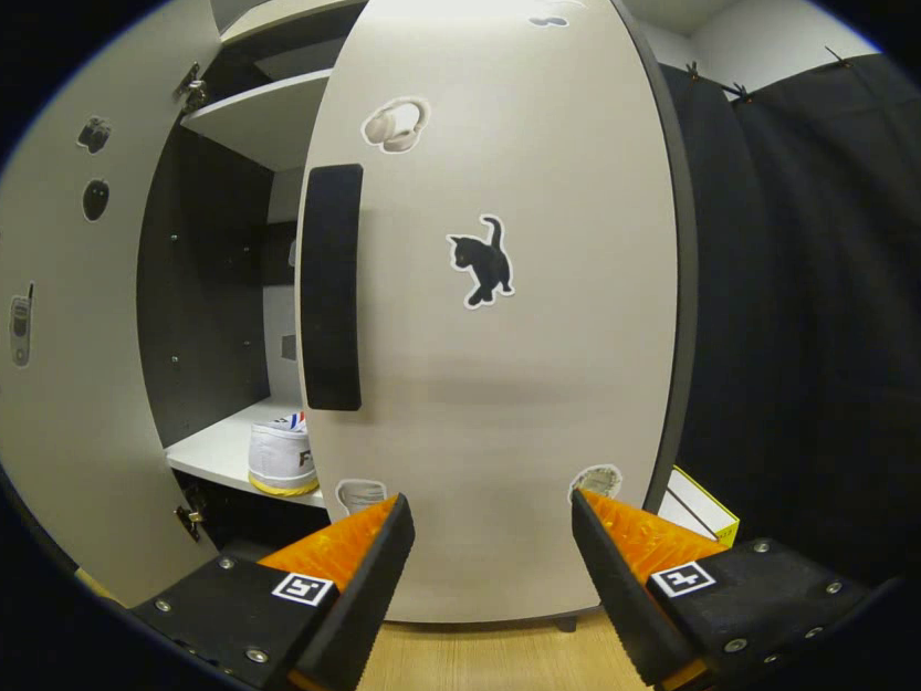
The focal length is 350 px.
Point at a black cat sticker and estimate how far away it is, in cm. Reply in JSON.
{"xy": [481, 260], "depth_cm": 19.9}
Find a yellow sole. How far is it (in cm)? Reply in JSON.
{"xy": [285, 492], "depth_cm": 23.7}
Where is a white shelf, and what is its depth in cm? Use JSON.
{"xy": [228, 454], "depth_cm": 30.0}
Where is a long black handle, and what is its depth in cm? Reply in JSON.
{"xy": [330, 289], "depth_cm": 15.8}
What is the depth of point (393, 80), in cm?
18.0
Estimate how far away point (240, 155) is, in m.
0.38
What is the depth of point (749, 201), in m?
0.68
